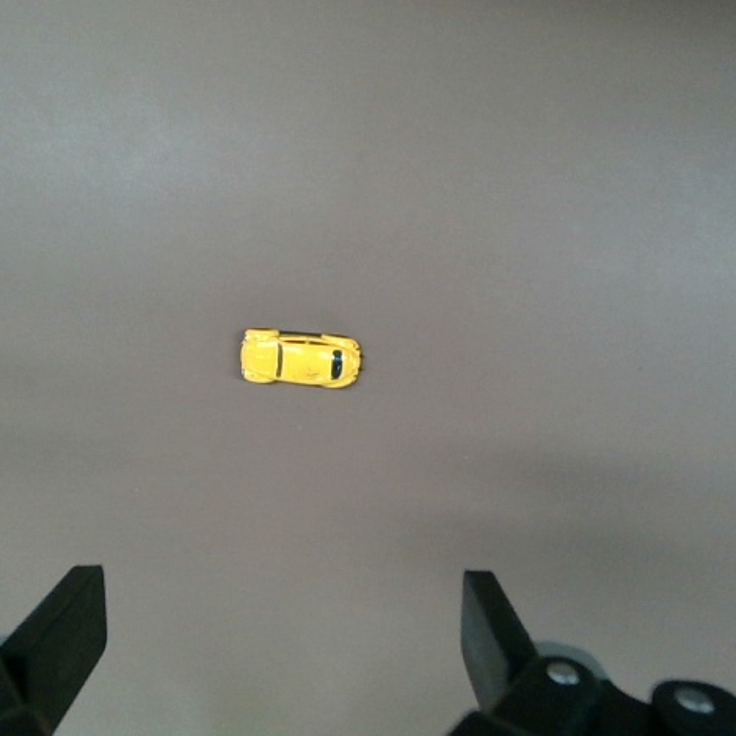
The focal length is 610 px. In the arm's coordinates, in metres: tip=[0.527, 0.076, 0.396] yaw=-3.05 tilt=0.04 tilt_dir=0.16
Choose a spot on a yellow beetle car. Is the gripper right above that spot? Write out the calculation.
Yellow beetle car: pixel (322, 360)
Spot straight below the gripper: (331, 379)
Error right in the picture ≈ -0.007 m
Error up in the picture ≈ 0.018 m
Picture right, in the arm's axes = (cos(yaw), sin(yaw)) = (cos(-3.05), sin(-3.05)) = (-0.996, -0.091)
Picture up, in the arm's axes = (-sin(yaw), cos(yaw)) = (0.091, -0.996)
Move = error right × picture right + error up × picture up = -0.007 × (-0.996, -0.091) + 0.018 × (0.091, -0.996) = (0.009, -0.017) m
Target = tip + move = (0.527, 0.076) + (0.009, -0.017) = (0.536, 0.059) m
Distance to move = √(0.009² + (-0.017)²) = 0.019 m
Lined up (within 0.02 m)? 0.019 < 0.02, so yes
